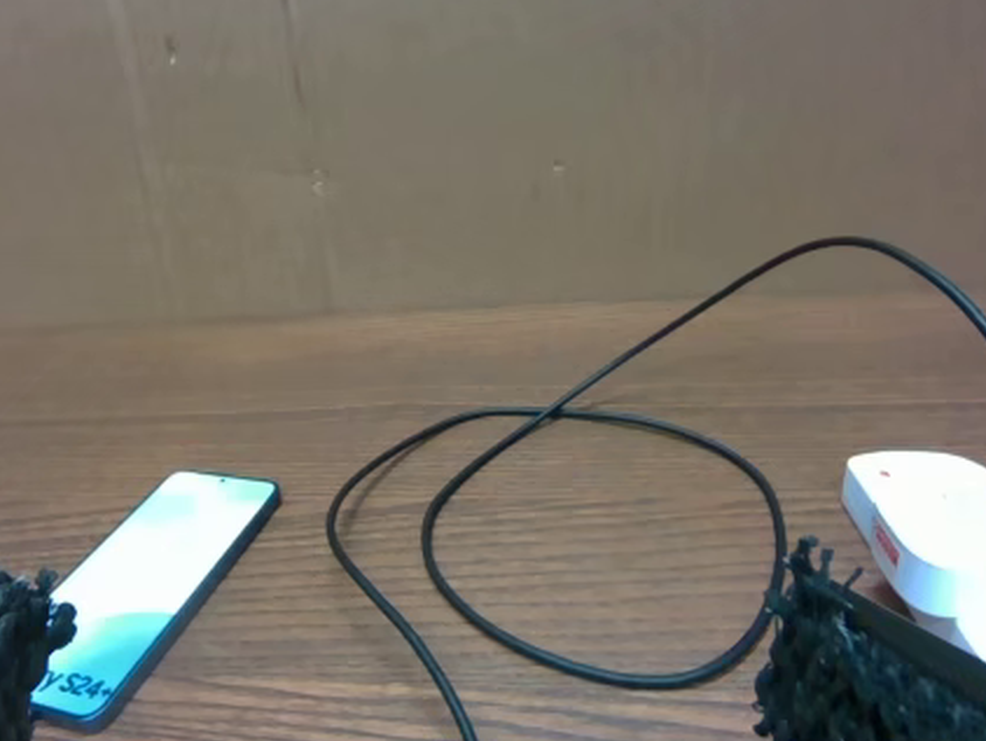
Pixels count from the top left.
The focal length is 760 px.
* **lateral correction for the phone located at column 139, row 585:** Left.
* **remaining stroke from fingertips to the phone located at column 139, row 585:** 209 millimetres.
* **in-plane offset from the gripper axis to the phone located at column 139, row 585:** 136 millimetres left and 192 millimetres down.
